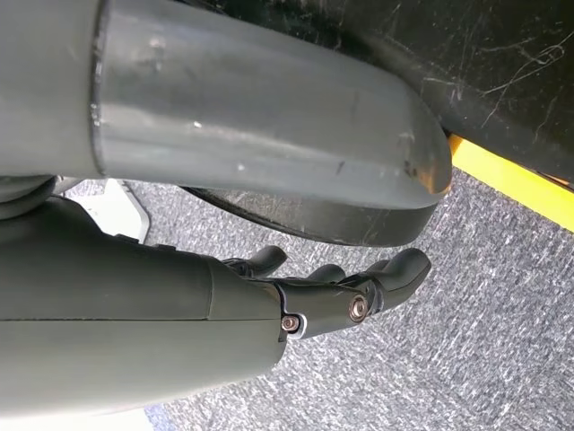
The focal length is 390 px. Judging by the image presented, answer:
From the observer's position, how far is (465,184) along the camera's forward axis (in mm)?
516

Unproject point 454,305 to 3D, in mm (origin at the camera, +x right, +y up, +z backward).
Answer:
(236, -127, -521)

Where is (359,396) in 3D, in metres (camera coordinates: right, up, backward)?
(0.119, -0.296, -0.618)

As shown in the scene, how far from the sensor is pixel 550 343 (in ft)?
1.428

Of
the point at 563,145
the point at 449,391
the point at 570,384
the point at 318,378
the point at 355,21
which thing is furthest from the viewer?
the point at 318,378

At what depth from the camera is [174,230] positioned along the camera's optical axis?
0.896m

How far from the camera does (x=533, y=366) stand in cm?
44.8

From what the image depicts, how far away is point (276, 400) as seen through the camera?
0.738m

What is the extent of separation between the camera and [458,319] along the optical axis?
0.516 meters

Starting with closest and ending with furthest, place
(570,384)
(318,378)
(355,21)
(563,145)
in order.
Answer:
1. (355,21)
2. (563,145)
3. (570,384)
4. (318,378)

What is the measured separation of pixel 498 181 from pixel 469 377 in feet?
0.878

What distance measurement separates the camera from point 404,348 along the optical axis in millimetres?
570

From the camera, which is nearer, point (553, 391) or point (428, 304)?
point (553, 391)

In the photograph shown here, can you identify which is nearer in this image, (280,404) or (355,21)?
(355,21)

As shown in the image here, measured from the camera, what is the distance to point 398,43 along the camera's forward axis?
0.071m

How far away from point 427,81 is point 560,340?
495 mm

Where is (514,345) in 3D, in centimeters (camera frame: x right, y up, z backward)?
(29.1, -16.6, -46.4)

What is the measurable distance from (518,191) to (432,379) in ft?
0.949

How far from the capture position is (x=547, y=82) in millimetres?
80

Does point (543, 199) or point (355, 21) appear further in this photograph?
point (543, 199)

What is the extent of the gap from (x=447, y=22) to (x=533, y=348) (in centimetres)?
51.0

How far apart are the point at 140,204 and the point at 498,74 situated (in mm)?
969

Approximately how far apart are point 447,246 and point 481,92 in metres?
0.496
